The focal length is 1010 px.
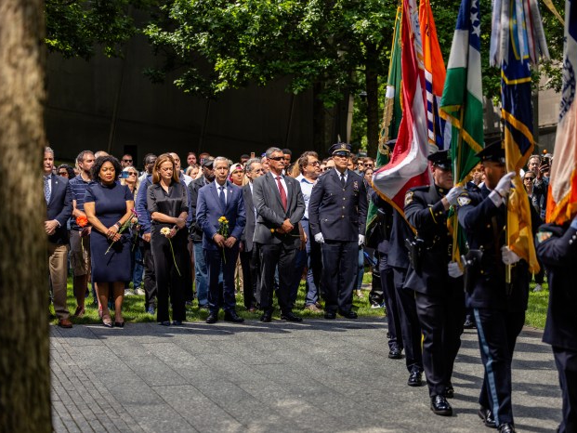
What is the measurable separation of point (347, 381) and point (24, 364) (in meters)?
5.29

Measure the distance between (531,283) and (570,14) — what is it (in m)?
11.0

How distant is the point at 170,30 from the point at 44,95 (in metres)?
27.9

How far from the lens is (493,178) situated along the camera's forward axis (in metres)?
7.16

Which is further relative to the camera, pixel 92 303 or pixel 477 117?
pixel 92 303

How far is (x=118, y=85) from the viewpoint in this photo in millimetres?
31642

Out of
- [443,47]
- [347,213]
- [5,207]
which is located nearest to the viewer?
[5,207]

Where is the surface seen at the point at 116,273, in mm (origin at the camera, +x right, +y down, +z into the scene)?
(-2050, 682, 12050)

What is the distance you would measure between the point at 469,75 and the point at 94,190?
219 inches

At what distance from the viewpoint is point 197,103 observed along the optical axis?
34.1 m

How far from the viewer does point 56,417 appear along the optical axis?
24.4 feet

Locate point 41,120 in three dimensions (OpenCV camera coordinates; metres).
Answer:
(-0.97, -0.38, 3.95)

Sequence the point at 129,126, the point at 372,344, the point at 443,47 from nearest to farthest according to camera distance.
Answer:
1. the point at 372,344
2. the point at 443,47
3. the point at 129,126

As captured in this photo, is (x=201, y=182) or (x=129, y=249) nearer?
(x=129, y=249)

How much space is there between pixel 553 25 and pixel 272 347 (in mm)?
19922

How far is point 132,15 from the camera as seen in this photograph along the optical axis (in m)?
31.1

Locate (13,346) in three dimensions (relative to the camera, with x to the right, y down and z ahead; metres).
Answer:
(-1.05, 0.50, 3.88)

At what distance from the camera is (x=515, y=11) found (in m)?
7.80

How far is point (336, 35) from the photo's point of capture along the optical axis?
26.1m

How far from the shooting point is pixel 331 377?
9059mm

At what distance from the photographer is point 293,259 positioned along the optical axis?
42.9ft

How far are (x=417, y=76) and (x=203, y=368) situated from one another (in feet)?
11.7

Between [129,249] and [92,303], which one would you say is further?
[92,303]
